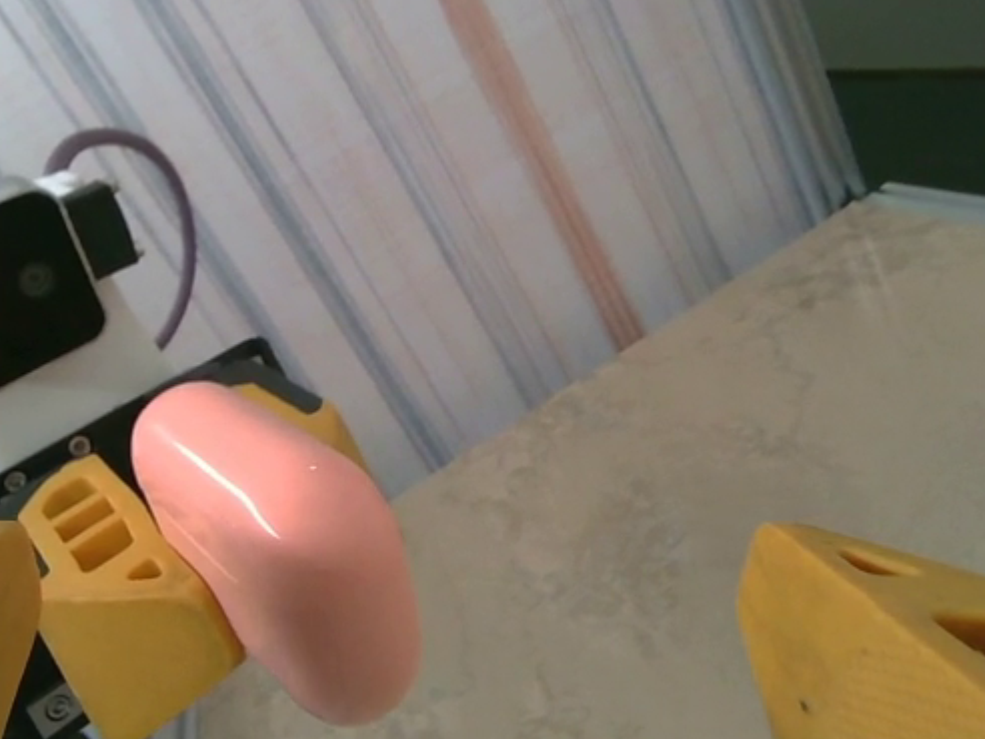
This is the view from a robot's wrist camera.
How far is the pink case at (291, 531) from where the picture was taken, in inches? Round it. 4 in
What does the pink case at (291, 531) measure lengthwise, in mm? 59 mm
